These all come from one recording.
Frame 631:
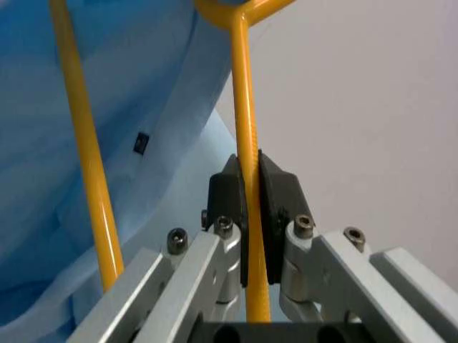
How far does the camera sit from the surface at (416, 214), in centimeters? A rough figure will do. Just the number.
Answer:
50
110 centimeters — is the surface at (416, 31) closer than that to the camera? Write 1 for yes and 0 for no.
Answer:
1
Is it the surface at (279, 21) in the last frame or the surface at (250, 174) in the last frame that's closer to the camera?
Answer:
surface at (250, 174) in the last frame
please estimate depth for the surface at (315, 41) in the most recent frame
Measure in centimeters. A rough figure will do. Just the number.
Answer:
53
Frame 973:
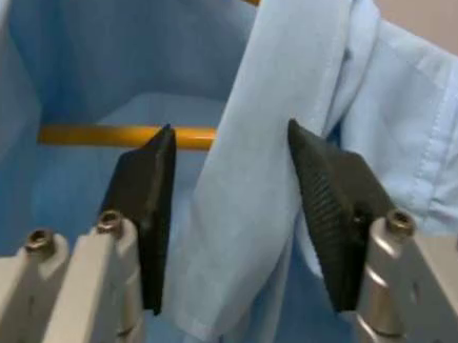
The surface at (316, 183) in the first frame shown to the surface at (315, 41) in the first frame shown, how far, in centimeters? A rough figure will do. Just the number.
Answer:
25
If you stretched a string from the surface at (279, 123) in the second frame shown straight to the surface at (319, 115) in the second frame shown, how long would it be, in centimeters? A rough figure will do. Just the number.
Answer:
2
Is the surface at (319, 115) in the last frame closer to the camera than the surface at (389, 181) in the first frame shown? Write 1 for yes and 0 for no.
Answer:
1
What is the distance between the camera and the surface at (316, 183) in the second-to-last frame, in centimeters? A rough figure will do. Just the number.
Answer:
55
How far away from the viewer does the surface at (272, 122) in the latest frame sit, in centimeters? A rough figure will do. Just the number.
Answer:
14
